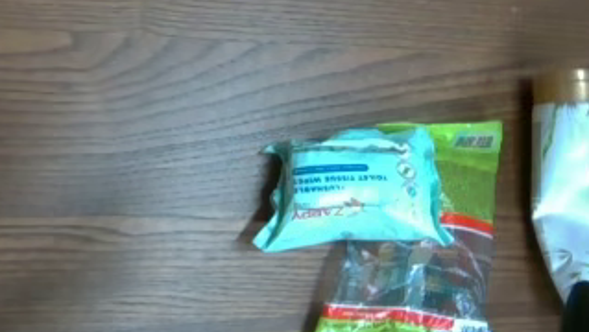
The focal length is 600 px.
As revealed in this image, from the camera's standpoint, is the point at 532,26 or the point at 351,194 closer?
the point at 351,194

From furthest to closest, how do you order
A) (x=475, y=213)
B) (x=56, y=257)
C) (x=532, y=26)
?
(x=532, y=26), (x=475, y=213), (x=56, y=257)

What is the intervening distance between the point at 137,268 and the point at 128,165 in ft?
0.225

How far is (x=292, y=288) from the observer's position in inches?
17.00

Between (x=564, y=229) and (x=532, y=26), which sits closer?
(x=564, y=229)

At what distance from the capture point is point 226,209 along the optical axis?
1.373ft

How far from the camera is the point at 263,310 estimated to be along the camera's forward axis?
42.4 centimetres

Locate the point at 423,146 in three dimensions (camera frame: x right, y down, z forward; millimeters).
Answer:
(88, -14, 428)

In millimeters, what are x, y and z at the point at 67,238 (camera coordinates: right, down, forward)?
(-148, 47, 383)

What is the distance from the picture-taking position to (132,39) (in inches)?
15.80

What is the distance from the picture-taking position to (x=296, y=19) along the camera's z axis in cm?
44.2

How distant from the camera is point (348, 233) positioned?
0.405m

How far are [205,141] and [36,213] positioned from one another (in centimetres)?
12.1

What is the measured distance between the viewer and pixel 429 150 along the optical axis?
43.0 centimetres

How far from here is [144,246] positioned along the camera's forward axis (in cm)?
39.9

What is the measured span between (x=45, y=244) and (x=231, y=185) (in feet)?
0.423

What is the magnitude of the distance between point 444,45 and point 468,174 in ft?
0.351

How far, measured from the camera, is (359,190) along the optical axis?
0.398 m

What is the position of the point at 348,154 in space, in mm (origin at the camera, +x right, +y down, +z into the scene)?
(34, -9, 403)

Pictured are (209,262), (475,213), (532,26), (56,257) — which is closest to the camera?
(56,257)

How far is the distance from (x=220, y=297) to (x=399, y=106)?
0.195m

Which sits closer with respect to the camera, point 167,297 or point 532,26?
point 167,297
